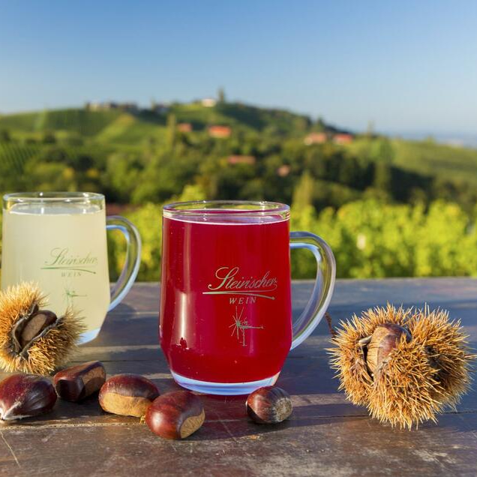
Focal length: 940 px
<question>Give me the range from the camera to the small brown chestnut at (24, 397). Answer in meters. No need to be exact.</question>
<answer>0.51 metres</answer>
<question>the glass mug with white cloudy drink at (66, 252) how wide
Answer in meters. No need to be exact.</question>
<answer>0.10 metres</answer>
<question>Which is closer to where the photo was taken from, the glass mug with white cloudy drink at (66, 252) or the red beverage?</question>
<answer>The red beverage</answer>
